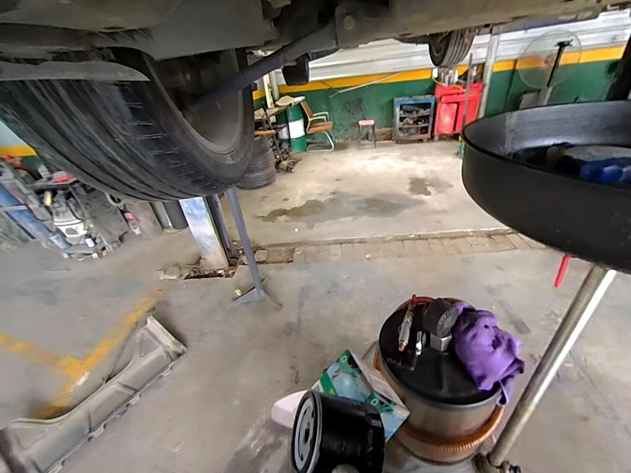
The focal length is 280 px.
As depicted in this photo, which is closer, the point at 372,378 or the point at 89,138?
the point at 372,378

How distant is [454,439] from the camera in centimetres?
58.6

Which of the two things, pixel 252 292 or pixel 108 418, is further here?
pixel 252 292

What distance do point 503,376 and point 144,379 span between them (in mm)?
2201

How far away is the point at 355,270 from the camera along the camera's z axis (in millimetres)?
2530

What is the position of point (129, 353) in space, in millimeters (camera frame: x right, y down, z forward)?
(-1353, 855, 2042)

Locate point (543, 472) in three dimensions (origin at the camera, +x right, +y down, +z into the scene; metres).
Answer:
(0.979, 1.016, 1.207)

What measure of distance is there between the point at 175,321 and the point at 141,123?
238.7cm

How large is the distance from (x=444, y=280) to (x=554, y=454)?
4.007 ft

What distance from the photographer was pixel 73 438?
1649 mm

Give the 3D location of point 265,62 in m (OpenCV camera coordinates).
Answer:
(-0.105, -0.365, 0.592)

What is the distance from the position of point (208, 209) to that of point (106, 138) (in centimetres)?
219.6

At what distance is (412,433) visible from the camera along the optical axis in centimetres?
60.9

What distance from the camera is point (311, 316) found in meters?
2.09

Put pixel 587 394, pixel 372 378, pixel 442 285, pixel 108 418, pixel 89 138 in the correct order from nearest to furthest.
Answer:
pixel 372 378
pixel 89 138
pixel 587 394
pixel 108 418
pixel 442 285

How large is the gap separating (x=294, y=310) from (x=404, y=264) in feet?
3.51

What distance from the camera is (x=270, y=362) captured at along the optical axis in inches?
74.95

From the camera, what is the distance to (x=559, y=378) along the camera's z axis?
157.5 centimetres

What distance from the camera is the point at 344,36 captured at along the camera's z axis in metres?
0.56

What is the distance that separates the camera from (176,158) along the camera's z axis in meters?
0.47

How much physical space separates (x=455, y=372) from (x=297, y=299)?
183.6cm

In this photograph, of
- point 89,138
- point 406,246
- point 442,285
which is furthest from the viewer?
point 406,246

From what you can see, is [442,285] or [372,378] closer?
[372,378]
